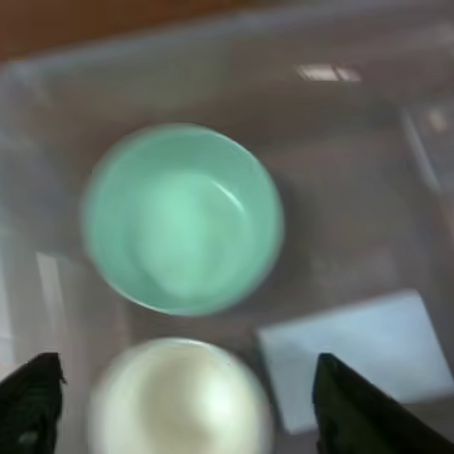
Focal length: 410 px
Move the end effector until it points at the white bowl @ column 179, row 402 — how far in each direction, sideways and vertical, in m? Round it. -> Left by 0.00 m and down by 0.10 m.
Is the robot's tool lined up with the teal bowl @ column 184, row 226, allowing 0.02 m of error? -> Nope.
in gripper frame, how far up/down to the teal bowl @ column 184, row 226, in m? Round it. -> Down by 0.06 m.
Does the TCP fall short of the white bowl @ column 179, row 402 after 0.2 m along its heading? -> Nope.
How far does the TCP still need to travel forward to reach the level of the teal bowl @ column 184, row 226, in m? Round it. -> About 0.20 m.
